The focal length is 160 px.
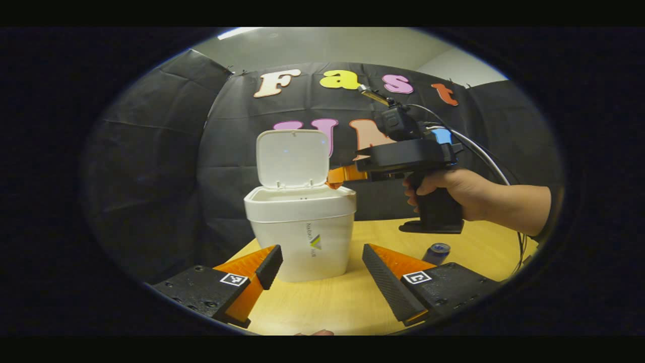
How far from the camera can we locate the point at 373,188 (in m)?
0.744

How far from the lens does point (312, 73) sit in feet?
2.415

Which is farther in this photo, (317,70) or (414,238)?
(317,70)

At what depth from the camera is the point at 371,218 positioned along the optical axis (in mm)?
773

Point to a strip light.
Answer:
(236, 32)

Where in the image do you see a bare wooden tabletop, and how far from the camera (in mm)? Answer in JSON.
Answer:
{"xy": [343, 302], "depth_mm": 253}

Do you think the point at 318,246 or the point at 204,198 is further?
the point at 204,198

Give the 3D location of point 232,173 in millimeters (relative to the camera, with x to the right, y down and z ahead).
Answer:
(-474, -58, 741)

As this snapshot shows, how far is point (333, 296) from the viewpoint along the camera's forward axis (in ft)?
0.911

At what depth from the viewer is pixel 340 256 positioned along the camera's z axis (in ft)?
1.050

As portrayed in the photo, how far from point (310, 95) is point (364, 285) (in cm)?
94.3

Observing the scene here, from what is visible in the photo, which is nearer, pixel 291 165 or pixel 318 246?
pixel 318 246

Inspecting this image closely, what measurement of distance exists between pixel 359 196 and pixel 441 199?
1.955ft

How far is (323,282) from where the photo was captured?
0.333 m

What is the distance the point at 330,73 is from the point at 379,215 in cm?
96.7

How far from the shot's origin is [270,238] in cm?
26.0

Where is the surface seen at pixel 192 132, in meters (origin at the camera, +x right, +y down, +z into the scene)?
(-0.707, -0.312, 0.600)

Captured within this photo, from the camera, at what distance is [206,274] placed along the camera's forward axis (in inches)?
2.48

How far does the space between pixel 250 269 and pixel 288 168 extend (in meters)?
0.347
